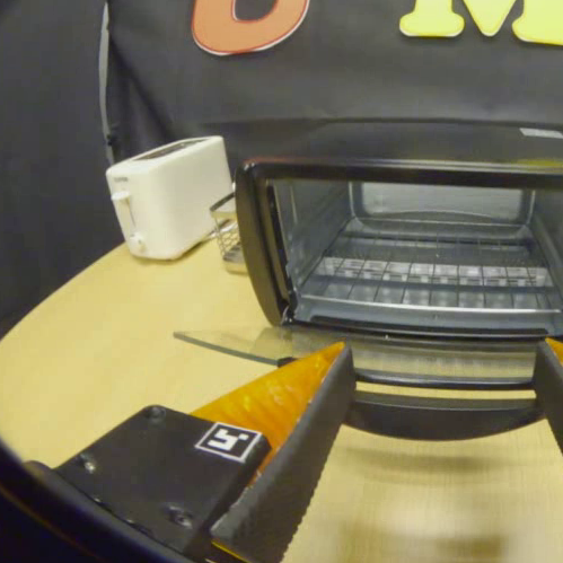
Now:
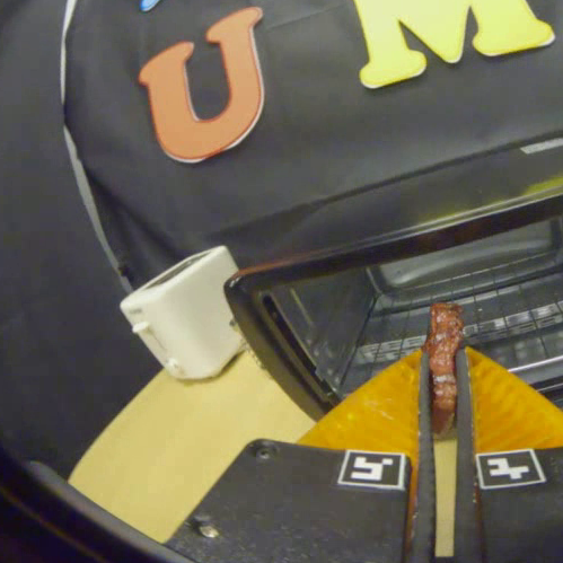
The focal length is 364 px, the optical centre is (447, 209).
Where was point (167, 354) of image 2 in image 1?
[135, 229]
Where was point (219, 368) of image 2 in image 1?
[181, 252]
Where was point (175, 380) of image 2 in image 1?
[132, 257]
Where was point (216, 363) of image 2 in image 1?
[179, 247]
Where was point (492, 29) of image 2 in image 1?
[534, 18]
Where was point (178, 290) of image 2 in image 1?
[168, 168]
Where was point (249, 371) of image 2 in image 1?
[209, 260]
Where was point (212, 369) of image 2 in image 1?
[174, 252]
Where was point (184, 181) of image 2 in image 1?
[202, 69]
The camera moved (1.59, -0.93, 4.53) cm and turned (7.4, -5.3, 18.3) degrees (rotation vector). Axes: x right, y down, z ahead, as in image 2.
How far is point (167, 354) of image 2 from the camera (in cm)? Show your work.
In image 1: (135, 229)
Lens distortion: too large to triangulate
Estimated depth ≈ 35.4 cm
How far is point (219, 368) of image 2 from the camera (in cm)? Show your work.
In image 1: (181, 252)
Lens distortion: too large to triangulate
Estimated depth ≈ 38.6 cm
